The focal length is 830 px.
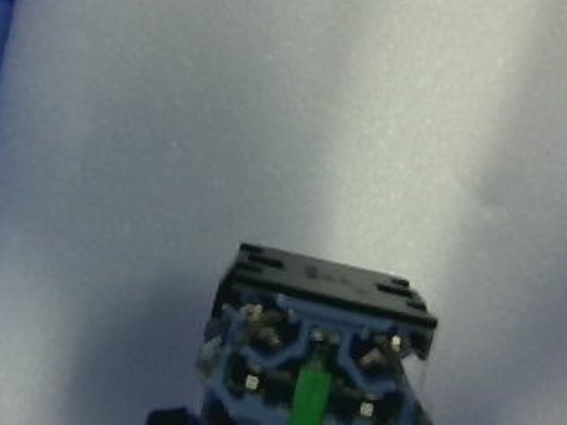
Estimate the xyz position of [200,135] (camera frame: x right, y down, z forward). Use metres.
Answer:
(-0.017, -0.016, 0.173)

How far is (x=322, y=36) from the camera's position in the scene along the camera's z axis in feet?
0.557

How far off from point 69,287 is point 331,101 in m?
0.069

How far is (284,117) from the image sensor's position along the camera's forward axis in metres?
0.173

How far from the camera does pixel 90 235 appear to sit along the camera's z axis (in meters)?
0.177

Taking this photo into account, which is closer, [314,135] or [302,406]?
[302,406]

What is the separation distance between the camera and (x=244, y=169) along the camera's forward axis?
17.5 cm

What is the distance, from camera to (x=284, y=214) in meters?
0.178

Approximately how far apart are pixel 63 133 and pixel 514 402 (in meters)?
0.114

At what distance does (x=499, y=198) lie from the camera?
17.9 centimetres

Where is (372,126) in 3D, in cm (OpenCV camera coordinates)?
(1.8, -1.8, 17.5)

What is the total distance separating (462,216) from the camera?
180 mm

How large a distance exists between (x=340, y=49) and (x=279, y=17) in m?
0.014

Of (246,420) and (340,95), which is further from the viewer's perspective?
(340,95)

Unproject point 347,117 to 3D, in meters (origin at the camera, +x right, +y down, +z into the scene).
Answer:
(0.013, -0.020, 0.174)

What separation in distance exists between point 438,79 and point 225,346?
0.072 m

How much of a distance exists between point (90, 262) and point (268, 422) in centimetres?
5.9

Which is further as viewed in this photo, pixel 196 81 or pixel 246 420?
pixel 196 81

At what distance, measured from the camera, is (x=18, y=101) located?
16.9cm

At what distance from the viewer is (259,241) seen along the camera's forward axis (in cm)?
17.9

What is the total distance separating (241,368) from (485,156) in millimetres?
71
